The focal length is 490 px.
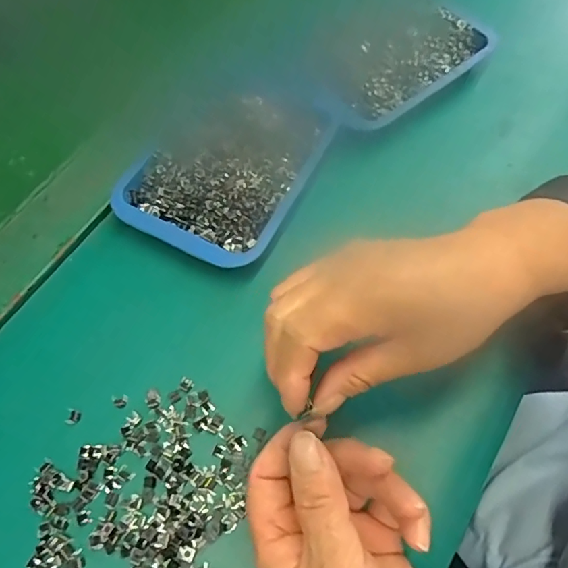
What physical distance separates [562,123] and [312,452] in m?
0.34

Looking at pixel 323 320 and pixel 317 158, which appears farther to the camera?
pixel 317 158

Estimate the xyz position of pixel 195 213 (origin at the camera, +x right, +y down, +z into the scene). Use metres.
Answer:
(-0.061, -0.049, 0.337)

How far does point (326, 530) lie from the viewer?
0.659 ft

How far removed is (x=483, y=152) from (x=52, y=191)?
1.072 feet

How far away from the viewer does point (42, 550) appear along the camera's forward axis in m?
0.26

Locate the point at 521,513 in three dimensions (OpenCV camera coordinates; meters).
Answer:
(0.184, 0.178, 0.379)

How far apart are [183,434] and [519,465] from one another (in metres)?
0.30

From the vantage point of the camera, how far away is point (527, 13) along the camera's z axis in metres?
0.43

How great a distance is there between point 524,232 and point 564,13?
31.8 centimetres

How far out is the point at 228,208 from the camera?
33.0cm

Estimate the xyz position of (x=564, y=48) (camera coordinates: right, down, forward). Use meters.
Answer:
(0.237, -0.199, 0.414)

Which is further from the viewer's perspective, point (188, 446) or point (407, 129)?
point (407, 129)

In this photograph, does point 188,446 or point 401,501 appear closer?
point 401,501

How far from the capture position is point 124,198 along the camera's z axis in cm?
34.2

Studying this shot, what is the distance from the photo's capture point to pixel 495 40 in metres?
0.40

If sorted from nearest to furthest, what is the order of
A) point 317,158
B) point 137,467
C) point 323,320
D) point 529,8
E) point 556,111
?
point 323,320 < point 137,467 < point 317,158 < point 556,111 < point 529,8

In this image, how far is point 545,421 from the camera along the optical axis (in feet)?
1.43

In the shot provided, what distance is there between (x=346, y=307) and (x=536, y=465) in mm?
308

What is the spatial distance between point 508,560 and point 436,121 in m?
0.33

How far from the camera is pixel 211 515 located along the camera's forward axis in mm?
267

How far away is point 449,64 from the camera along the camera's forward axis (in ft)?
1.24

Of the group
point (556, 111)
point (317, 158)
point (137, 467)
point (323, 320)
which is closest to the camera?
point (323, 320)
